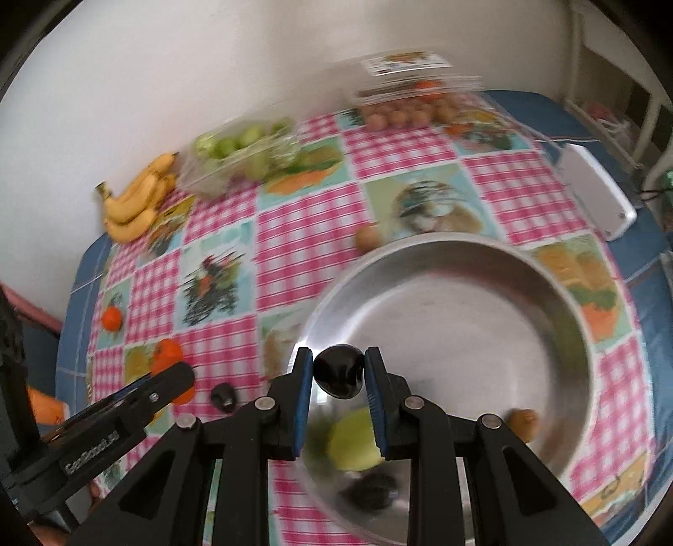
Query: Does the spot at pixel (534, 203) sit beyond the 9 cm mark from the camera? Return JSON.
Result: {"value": true}
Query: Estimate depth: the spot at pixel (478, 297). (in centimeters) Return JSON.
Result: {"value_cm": 18.6}
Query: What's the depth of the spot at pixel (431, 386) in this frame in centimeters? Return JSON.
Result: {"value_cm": 17.3}
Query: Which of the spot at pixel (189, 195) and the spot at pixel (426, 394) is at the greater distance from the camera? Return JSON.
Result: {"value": "spot at pixel (189, 195)"}
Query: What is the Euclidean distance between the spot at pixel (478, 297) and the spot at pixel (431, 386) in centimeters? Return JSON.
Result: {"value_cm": 8.1}
